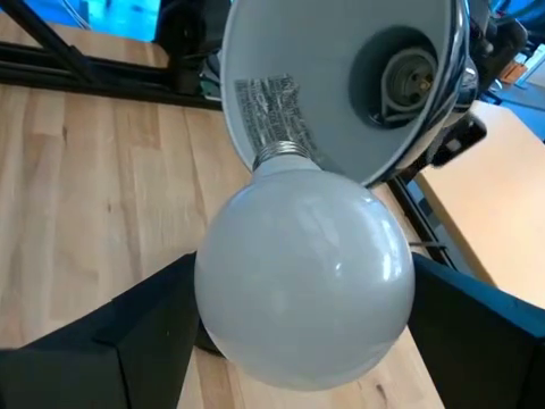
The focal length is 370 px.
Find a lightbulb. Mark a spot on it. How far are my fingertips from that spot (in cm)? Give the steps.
Where the fingertips would meet: pixel (303, 269), depth ≈ 10.9 cm
Lightbulb: pixel (304, 280), depth ≈ 8.1 cm
Ahead = object depth − fingertip depth = 8.1 − 10.9 = -2.8 cm
Right of the fingertips ≈ -0.2 cm
Down from the fingertips ≈ -0.2 cm
Straight-line distance = √(ahead² + right² + down²) = √((-2.8)² + (-0.2)² + (-0.2)²) = 2.8 cm
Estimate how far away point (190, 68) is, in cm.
57.9
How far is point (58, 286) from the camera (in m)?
0.362
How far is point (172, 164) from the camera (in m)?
0.525
